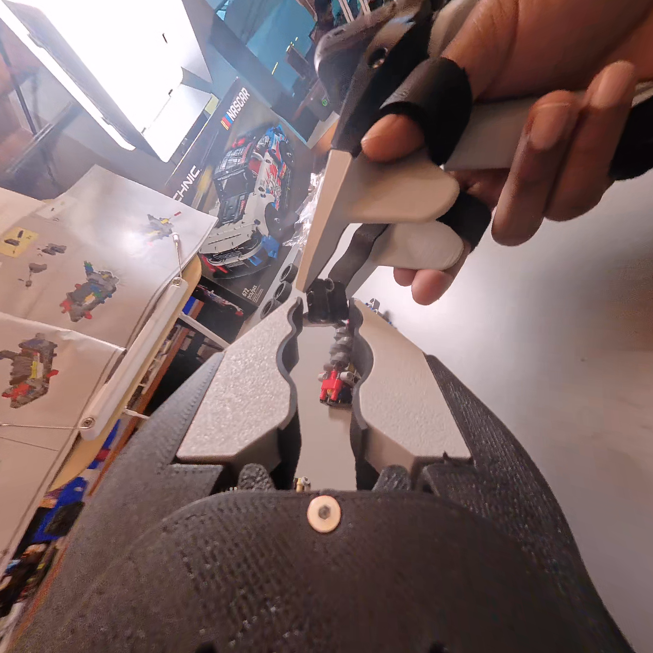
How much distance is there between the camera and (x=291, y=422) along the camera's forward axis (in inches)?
2.83

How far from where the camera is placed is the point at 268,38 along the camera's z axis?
12.533 feet

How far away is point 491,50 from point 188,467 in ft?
0.56

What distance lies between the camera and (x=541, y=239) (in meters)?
0.18

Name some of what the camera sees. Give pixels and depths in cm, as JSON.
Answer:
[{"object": "open instruction booklet", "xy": [88, 265], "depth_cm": 34.7}]

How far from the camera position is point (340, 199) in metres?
0.12

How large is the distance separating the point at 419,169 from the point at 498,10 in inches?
2.22

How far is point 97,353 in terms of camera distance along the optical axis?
31.0 centimetres

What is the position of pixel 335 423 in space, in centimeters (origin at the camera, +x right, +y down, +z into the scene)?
(0.8, 8.7, 24.5)

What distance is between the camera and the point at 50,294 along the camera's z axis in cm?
32.4

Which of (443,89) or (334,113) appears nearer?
(443,89)

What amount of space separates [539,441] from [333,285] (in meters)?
0.12

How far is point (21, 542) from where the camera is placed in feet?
4.90

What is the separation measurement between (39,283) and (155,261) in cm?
12.3

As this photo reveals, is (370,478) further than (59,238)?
No

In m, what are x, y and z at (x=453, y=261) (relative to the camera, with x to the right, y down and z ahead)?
(0.066, -0.034, 0.142)

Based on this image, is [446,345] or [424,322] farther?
[424,322]

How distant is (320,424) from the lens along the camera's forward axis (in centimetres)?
25.9
